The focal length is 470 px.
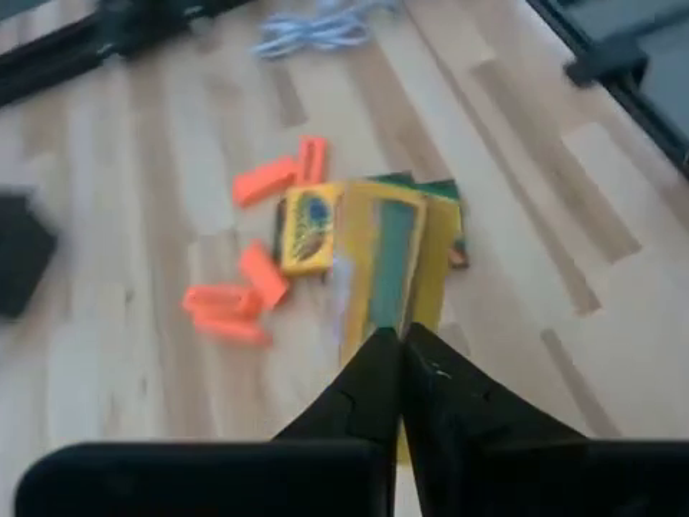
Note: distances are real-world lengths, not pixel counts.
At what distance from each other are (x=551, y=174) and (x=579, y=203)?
0.101 ft

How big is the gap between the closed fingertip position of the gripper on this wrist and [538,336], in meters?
0.211

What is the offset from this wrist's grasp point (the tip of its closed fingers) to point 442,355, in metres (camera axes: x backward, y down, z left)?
(0.024, -0.002, -0.004)

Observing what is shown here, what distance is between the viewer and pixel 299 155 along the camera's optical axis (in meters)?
0.396

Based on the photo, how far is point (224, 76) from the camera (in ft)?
1.599

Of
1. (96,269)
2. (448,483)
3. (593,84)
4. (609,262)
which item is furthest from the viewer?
(96,269)

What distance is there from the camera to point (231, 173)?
1.380 ft

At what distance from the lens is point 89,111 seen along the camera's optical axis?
0.520 metres

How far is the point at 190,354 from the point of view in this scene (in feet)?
1.135

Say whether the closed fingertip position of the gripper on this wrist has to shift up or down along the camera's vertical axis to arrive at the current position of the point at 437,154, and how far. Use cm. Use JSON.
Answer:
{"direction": "up", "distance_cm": 10.4}

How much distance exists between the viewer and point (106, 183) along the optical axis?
458 mm

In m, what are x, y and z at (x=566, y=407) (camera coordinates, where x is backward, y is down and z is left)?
(-0.265, 0.087, -0.130)

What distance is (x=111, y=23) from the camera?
53.1 cm

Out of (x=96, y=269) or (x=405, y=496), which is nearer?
(x=405, y=496)

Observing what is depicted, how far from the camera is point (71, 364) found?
1.212 ft

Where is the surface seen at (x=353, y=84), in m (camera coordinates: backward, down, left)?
(-0.435, -0.163, -0.009)

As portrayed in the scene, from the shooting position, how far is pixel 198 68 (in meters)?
0.506

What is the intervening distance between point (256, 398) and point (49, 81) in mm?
479

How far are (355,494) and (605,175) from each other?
35.4cm

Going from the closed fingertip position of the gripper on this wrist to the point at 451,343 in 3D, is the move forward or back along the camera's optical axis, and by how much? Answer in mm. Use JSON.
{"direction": "forward", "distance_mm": 191}

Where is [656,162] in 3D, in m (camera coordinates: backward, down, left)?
(-0.321, -0.068, -0.221)

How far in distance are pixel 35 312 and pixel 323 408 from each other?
429mm

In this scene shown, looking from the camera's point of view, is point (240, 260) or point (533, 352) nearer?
point (533, 352)

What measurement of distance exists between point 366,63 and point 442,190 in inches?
6.62

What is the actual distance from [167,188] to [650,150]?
399 millimetres

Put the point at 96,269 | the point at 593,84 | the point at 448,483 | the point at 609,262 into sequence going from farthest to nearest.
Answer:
the point at 96,269
the point at 593,84
the point at 609,262
the point at 448,483

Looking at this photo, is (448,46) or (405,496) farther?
(448,46)
